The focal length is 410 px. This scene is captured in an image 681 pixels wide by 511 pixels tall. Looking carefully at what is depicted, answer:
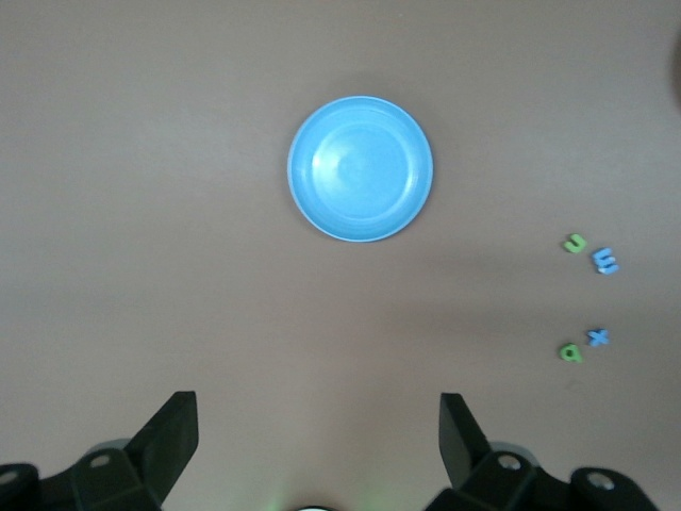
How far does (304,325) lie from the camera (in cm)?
63.8

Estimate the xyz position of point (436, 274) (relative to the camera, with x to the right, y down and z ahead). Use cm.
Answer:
(13.9, 2.1, 61.9)

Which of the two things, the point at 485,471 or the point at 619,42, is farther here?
the point at 619,42

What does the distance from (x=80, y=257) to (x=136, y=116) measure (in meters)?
0.23

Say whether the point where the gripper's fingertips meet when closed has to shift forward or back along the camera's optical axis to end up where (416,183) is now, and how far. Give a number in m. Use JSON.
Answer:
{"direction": "forward", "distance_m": 0.420}

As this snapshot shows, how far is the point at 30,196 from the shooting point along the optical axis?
622 mm

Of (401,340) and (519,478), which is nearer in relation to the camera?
(519,478)

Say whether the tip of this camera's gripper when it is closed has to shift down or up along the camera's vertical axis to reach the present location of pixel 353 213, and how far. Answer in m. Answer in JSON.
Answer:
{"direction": "up", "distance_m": 0.130}

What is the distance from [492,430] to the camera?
2.144 ft

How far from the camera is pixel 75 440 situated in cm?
68.3

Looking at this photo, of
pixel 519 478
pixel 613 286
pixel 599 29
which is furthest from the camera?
pixel 613 286

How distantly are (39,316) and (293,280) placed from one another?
0.41 meters

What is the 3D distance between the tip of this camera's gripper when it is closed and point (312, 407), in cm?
52.5

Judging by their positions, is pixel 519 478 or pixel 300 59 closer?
pixel 519 478

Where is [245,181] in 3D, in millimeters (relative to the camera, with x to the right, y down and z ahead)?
(-145, -116, 608)

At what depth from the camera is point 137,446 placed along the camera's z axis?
0.12m

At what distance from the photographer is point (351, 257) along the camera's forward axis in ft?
2.03

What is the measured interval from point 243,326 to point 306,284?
0.397 feet

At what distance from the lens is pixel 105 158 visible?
1.999ft

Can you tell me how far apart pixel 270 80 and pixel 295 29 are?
0.08m

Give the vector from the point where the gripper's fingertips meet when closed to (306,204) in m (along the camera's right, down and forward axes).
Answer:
(-0.042, -0.141, 0.427)

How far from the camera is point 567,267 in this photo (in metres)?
0.61

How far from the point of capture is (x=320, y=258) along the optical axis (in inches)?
24.45

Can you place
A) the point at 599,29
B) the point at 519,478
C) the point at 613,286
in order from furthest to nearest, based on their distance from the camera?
the point at 613,286, the point at 599,29, the point at 519,478

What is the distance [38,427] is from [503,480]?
831mm

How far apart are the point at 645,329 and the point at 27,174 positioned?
96.5cm

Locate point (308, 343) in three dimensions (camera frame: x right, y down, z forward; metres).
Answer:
(-0.056, 0.129, 0.642)
